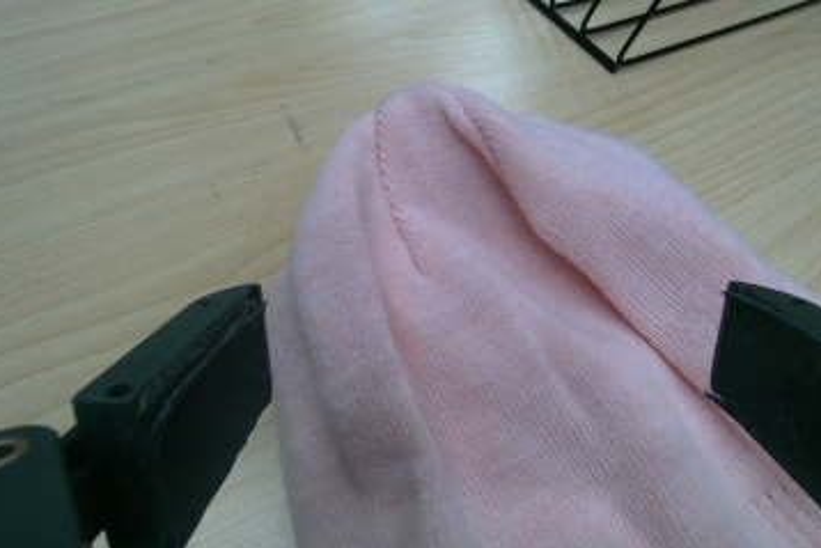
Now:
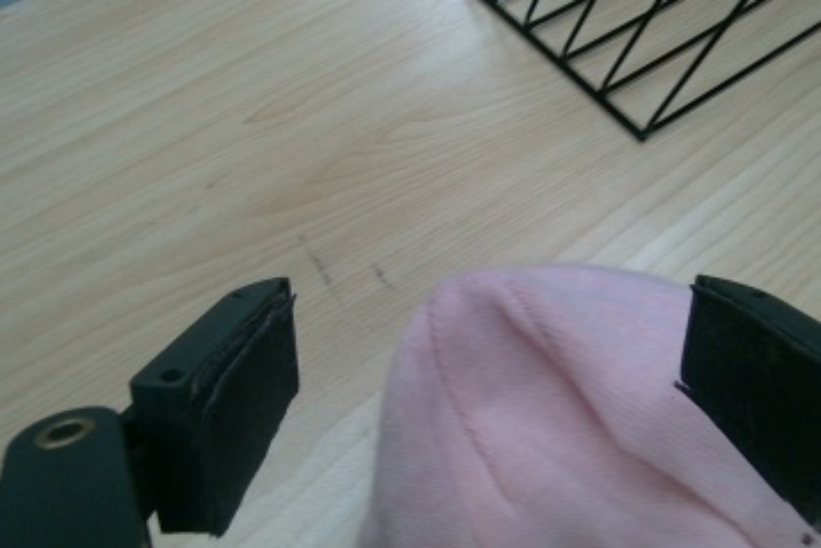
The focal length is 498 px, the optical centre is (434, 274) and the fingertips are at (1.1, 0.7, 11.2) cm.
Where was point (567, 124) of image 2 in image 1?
[546, 54]
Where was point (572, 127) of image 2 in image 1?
[550, 56]
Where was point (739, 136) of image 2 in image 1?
[705, 79]
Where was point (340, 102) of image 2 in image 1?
[344, 17]
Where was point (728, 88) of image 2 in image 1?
[699, 44]
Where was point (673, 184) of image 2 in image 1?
[638, 105]
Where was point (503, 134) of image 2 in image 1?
[486, 54]
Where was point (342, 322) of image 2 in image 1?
[304, 169]
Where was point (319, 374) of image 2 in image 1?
[273, 206]
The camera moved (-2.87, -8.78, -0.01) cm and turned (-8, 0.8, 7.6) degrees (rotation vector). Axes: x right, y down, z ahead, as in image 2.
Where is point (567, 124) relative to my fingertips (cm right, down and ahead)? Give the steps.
Match in image 1: (546, 54)
Lens distortion: small
Corrected for the turn = (546, 54) rotated by (8, -0.8, -7.6) degrees = (510, -48)
Disparity in y = -48 - 124 = -172 px
Pixels from centre = -48 - 274 = -322 px
Depth = (focal length * move down - pixels from centre * move ahead) / disparity = (498 * (-8.78) - (-322) * (-0.01)) / (-172) = (-4372.44 - 3.22) / (-172) = -4375.66 / (-172) = 25.4 cm
Right of the camera = (x - centre x) * depth / focal length = (567 - 434) * 25.4 / 498 = 6.8 cm
Down from the camera = (y - centre y) * depth / focal length = (124 - 274) * 25.4 / 498 = -7.7 cm
From the fingertips = (right, down, depth) - fingertips = (6.8, -7.7, 25.4) - (1.1, 0.7, 11.2) = (5.7, -8.4, 14.2) cm
Would the fingertips close on that exact spot? no
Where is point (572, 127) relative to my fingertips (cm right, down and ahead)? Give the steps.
Match in image 1: (550, 56)
Lens distortion: small
Corrected for the turn = (550, 56) rotated by (8, -0.8, -7.6) degrees = (515, -46)
Disparity in y = -46 - 127 = -173 px
Pixels from centre = -46 - 274 = -320 px
Depth = (focal length * move down - pixels from centre * move ahead) / disparity = (498 * (-8.78) - (-320) * (-0.01)) / (-173) = (-4372.44 - 3.2) / (-173) = -4375.64 / (-173) = 25.3 cm
Right of the camera = (x - centre x) * depth / focal length = (572 - 434) * 25.3 / 498 = 7.0 cm
Down from the camera = (y - centre y) * depth / focal length = (127 - 274) * 25.3 / 498 = -7.5 cm
From the fingertips = (right, down, depth) - fingertips = (7.0, -7.5, 25.3) - (1.1, 0.7, 11.2) = (5.9, -8.2, 14.1) cm
Would the fingertips close on that exact spot? no
